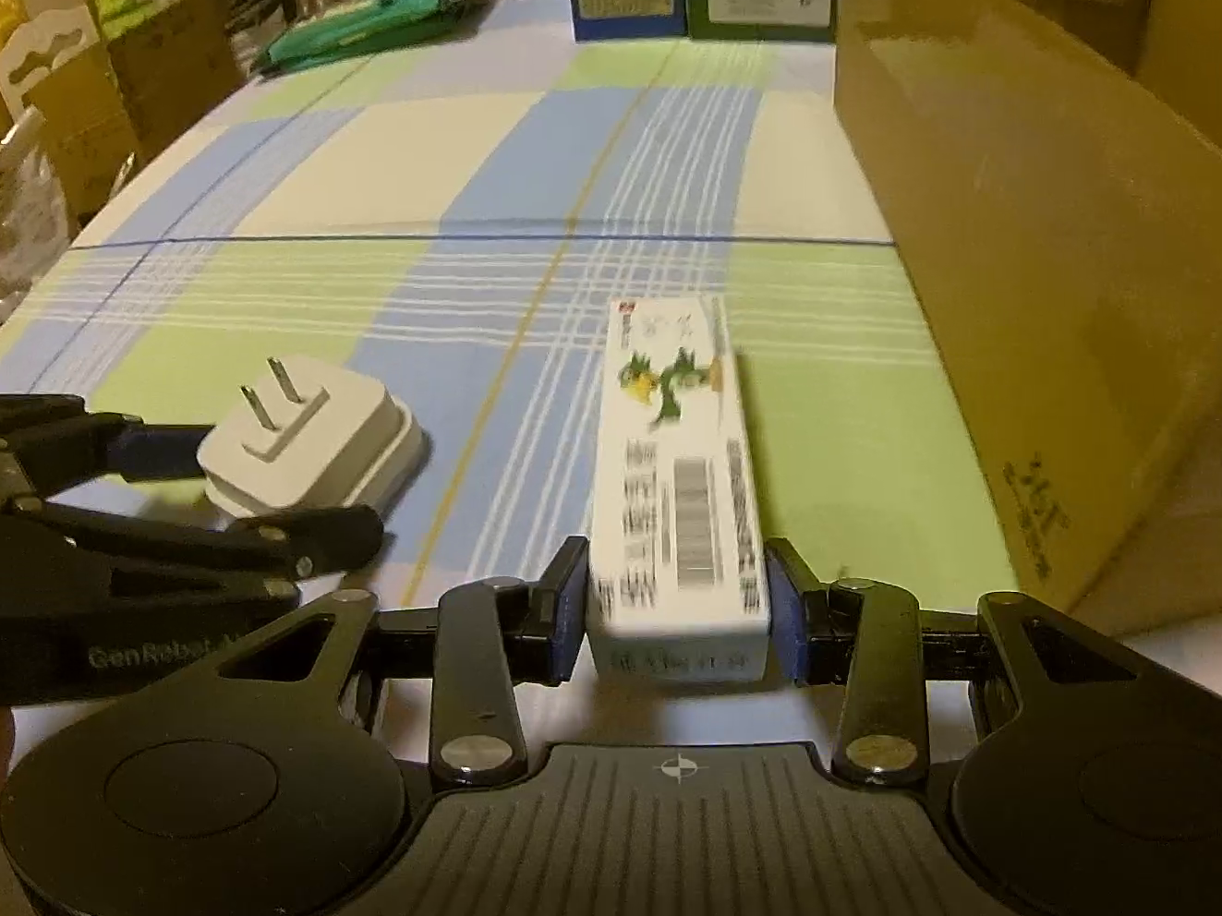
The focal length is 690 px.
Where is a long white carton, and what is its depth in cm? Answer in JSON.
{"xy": [677, 606], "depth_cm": 12.2}
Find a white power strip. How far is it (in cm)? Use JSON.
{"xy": [318, 435], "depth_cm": 17.9}
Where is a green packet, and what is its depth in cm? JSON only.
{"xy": [410, 10], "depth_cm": 49.2}
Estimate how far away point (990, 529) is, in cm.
18.0
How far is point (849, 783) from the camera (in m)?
0.054
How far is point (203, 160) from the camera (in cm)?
40.5
